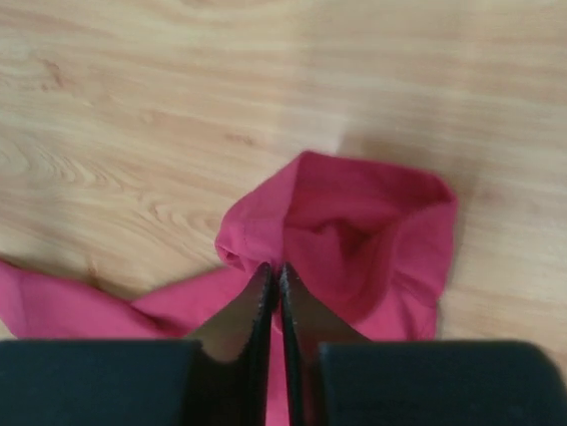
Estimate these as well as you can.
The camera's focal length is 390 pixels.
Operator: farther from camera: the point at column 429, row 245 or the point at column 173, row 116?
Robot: The point at column 173, row 116.
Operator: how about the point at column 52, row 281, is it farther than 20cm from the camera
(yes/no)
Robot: Yes.
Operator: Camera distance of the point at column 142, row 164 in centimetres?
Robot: Approximately 30.2cm.
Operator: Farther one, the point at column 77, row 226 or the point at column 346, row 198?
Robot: The point at column 77, row 226.
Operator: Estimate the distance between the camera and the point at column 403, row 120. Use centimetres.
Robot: Approximately 21.3cm.
